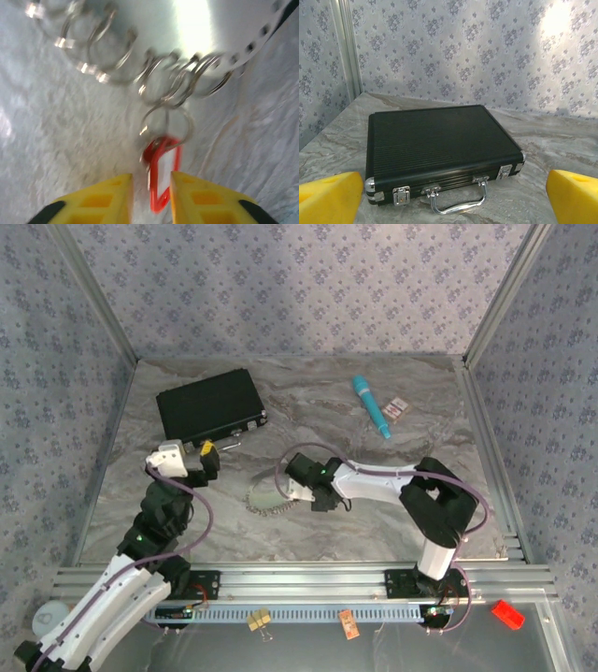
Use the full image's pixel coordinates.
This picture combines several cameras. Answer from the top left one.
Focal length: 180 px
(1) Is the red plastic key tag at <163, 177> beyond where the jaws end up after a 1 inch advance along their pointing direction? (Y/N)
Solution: N
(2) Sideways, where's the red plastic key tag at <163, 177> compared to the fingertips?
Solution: right: 0.3 inches
